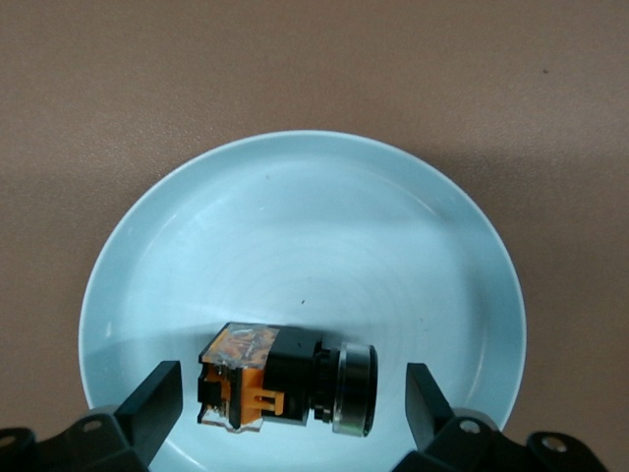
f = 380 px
<question>Compute the distance from the fingertips to the orange switch near (284,380). Report lengths in m. A rough figure will do. Digits only.</question>
<answer>0.03</answer>
<question>From what the wrist cam shows, up or down to be dead-on the light blue plate near (294,226)?</question>
<answer>up</answer>
